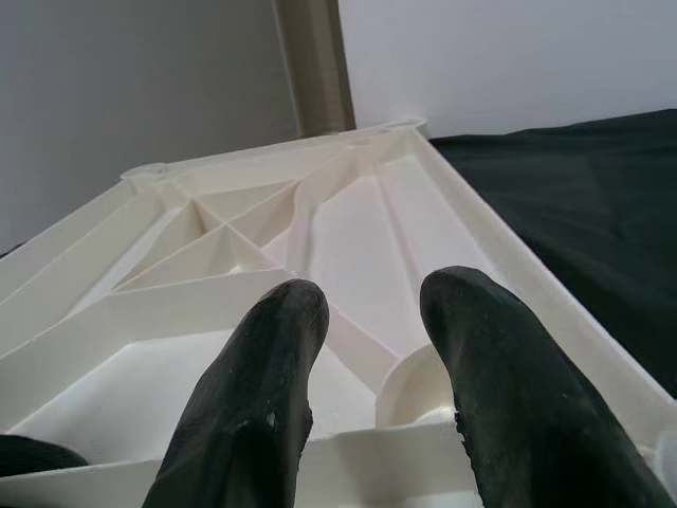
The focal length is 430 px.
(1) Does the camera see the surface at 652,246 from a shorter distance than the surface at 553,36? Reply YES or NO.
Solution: YES.
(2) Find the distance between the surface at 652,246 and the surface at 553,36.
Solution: 27.5 centimeters.
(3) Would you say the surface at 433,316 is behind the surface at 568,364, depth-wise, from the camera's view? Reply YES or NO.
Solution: YES.
